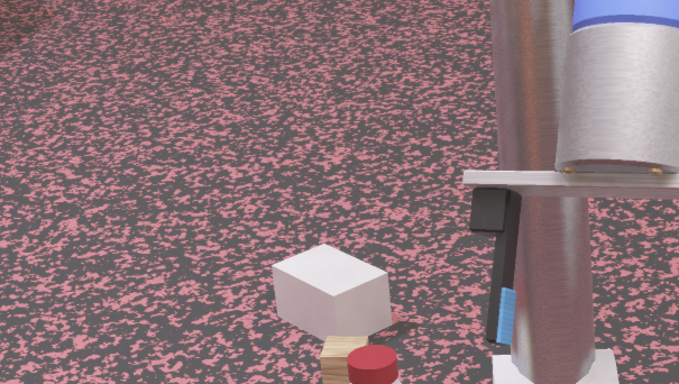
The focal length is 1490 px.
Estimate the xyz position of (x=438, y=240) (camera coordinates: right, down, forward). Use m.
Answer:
(0.092, 0.045, 1.392)

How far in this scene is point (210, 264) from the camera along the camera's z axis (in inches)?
54.70

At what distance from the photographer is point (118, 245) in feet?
4.754

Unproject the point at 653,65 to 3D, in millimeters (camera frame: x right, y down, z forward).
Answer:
(115, -46, 550)

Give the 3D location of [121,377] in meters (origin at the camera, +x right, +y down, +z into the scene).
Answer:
(-0.177, 0.151, 1.205)

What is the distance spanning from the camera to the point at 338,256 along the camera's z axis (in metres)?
1.266

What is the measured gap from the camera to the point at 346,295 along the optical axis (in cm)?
120.6

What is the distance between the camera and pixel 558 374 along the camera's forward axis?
89.2cm

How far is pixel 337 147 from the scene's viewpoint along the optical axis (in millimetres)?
1638

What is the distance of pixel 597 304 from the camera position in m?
1.248

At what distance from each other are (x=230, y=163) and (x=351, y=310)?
0.448m

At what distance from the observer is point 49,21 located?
7.332 feet

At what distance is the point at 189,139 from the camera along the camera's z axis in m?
1.705
